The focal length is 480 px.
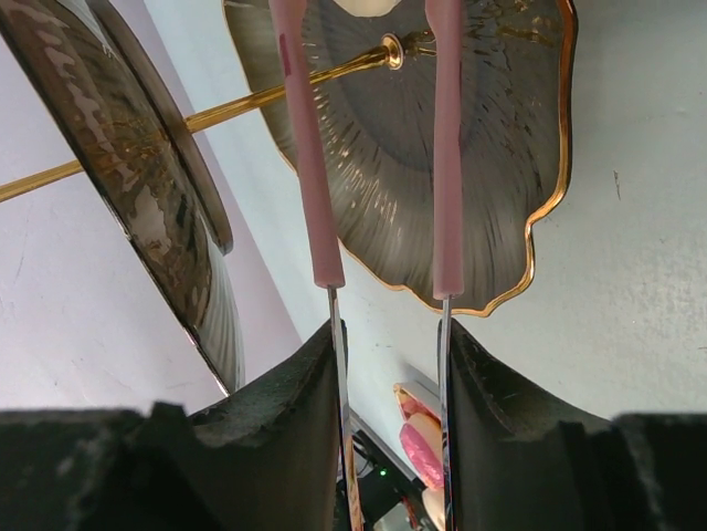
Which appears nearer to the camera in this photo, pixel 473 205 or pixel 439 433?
pixel 473 205

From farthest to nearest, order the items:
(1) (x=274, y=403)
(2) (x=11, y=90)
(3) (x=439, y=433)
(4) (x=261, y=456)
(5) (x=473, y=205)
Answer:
(2) (x=11, y=90) > (3) (x=439, y=433) > (5) (x=473, y=205) > (1) (x=274, y=403) > (4) (x=261, y=456)

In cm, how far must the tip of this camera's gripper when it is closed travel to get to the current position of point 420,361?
27.0

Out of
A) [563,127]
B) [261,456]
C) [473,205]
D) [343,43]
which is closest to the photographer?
[261,456]

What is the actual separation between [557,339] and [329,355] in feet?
0.520

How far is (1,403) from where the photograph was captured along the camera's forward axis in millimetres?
737

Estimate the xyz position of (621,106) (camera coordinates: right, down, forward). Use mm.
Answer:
(86, -51, 145)

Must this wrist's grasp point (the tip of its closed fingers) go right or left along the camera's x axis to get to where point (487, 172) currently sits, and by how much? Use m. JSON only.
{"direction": "right", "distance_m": 0.043}

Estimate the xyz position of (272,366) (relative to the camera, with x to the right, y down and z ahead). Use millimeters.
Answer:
(-154, 194, 932)

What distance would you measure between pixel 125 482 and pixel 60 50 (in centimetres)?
8.7

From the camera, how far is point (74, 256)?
72.7cm

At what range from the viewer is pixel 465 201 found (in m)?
0.218

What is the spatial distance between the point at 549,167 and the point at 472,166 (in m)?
0.071

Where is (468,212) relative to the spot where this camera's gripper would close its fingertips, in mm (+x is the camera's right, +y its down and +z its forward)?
(41, -42, 67)

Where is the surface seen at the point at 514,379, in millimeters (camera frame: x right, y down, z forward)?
(31, 22, 91)

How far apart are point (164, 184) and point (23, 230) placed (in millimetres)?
701

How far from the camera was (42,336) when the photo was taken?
2.421 feet

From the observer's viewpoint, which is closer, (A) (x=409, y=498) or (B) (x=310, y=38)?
(B) (x=310, y=38)

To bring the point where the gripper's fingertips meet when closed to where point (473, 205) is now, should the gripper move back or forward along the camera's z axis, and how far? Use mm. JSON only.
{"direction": "forward", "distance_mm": 61}

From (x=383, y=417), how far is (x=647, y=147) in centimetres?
52.9

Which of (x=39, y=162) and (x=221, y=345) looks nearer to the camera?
(x=221, y=345)

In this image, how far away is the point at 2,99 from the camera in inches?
25.06

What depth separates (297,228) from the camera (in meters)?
0.528

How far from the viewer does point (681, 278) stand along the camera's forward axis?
0.155 m

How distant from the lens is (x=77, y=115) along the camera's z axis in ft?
0.298

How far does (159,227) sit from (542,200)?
0.107 metres

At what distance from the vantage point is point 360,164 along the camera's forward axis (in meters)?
0.293
